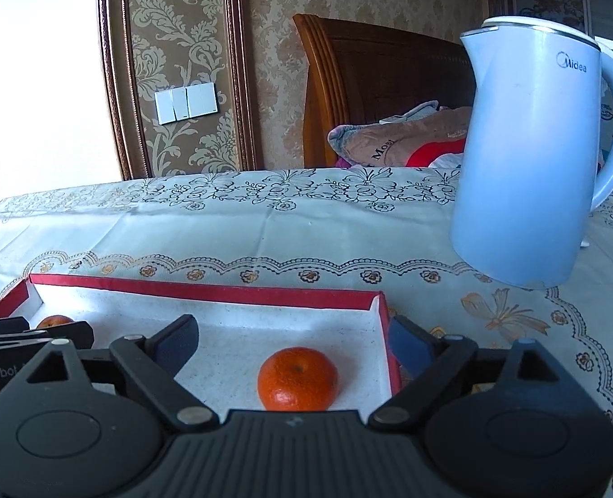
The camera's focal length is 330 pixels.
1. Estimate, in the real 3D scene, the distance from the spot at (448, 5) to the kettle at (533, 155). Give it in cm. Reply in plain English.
The distance of the spot at (448, 5) from the kettle at (533, 155) is about 197.8 centimeters.
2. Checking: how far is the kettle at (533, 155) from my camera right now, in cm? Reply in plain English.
In this image, the depth of the kettle at (533, 155) is roughly 21.9 centimeters.
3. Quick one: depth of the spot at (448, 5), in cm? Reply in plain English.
Relative to the camera, the spot at (448, 5) sits at a depth of 148.0 centimeters.
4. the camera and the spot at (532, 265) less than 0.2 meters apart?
no
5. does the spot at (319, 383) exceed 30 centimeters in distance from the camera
no
